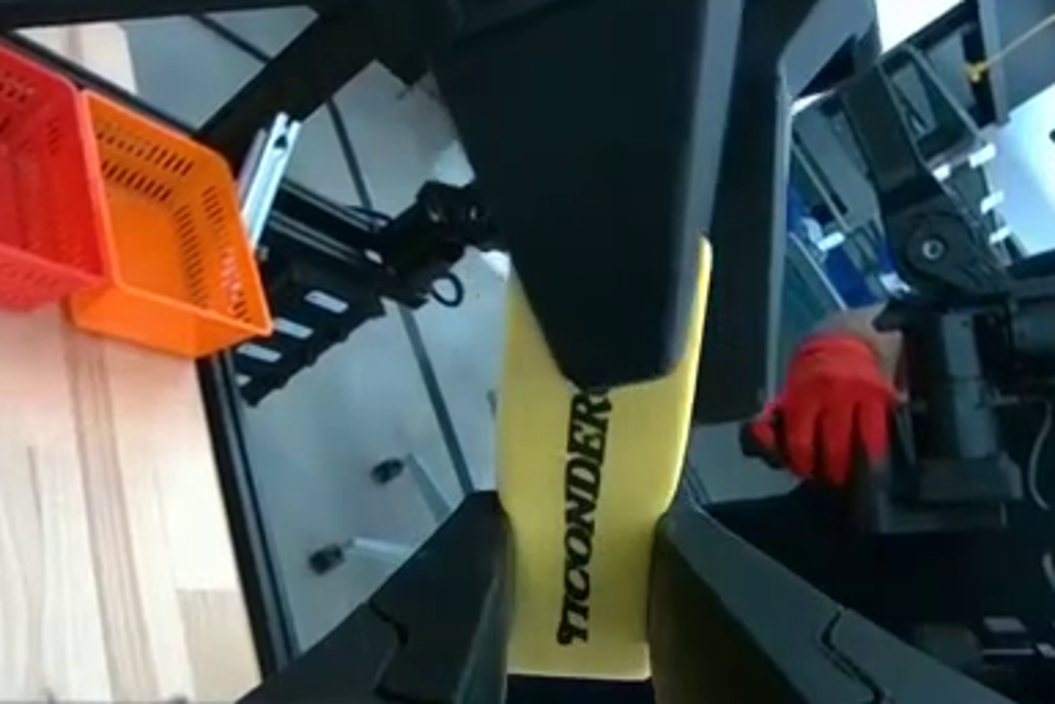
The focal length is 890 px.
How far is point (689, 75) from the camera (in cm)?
8.2
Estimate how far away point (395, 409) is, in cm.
240.2
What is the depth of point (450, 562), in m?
0.09
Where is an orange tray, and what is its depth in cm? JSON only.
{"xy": [190, 220], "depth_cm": 61.3}
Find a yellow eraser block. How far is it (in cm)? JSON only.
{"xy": [593, 442], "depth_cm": 9.6}
